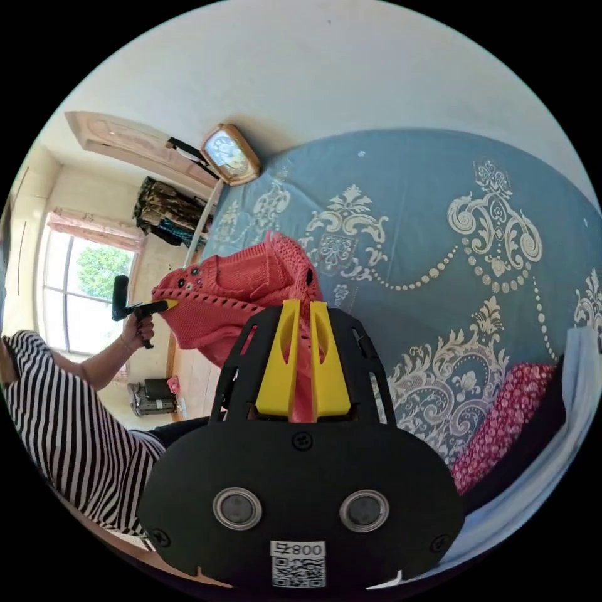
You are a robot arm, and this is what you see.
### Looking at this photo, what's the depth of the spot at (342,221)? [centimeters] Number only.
41

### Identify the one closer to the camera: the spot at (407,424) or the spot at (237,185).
spot at (407,424)

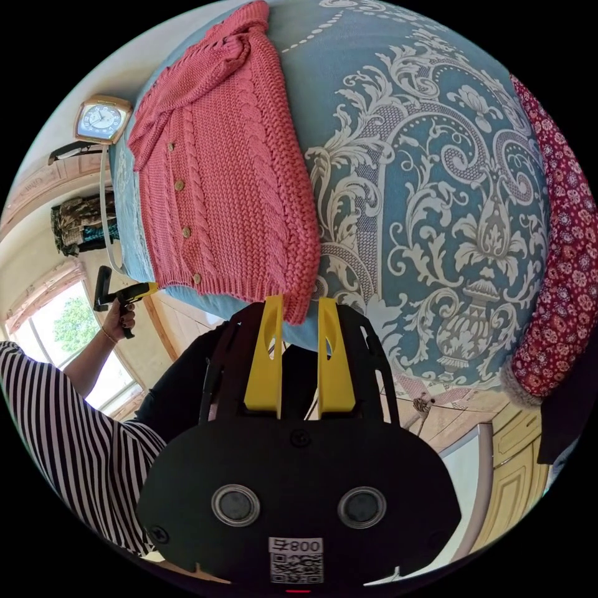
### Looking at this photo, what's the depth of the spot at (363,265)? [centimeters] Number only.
15

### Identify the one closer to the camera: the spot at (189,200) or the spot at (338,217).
spot at (338,217)

